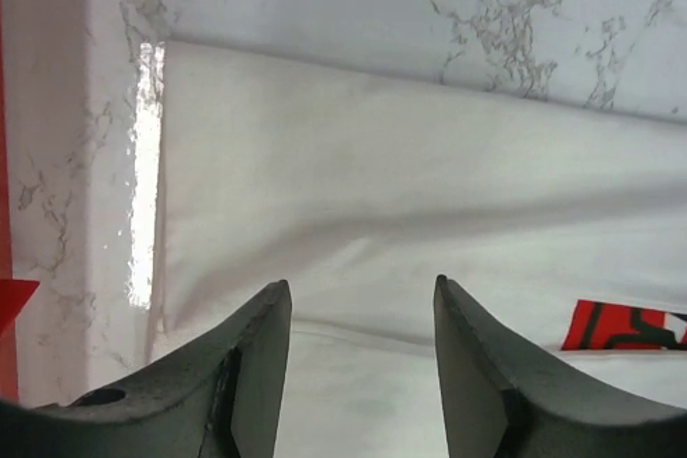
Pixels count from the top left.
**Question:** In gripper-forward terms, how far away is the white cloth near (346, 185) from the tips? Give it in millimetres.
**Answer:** Estimated 95 mm.

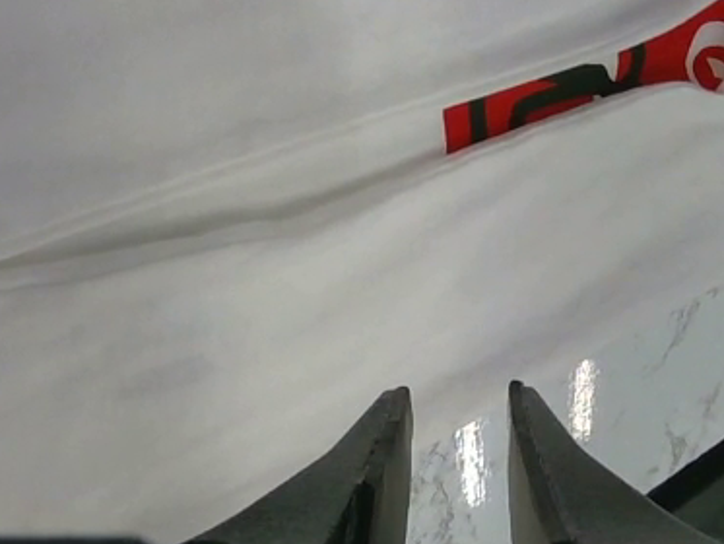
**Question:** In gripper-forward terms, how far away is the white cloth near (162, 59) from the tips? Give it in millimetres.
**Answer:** Estimated 87 mm.

